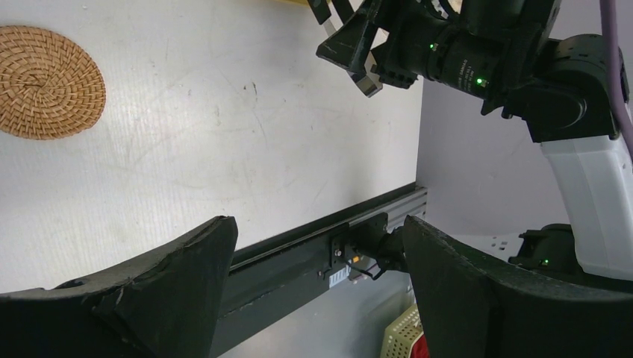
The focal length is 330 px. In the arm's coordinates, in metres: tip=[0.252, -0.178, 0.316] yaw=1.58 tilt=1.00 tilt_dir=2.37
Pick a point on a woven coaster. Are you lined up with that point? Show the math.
Woven coaster: at (51, 80)
Spot straight below the gripper: (114, 156)
Offset right in the image ≈ -0.043 m
Offset up in the image ≈ 0.076 m
Image right, in the arm's axes = (cos(yaw), sin(yaw)) = (cos(1.58), sin(1.58)) = (-0.009, 1.000)
Image up, in the arm's axes = (-sin(yaw), cos(yaw)) = (-1.000, -0.009)
Move = offset right · image right + offset up · image up = -0.043 · (-0.009, 1.000) + 0.076 · (-1.000, -0.009) = (-0.076, -0.044) m
Target = tip + move = (0.252, -0.178) + (-0.076, -0.044) = (0.176, -0.222) m
Length of the move = √((-0.076)² + (-0.044)²) = 0.088 m
Lined up (within 0.02 m)? 0.088 ≥ 0.02, so no
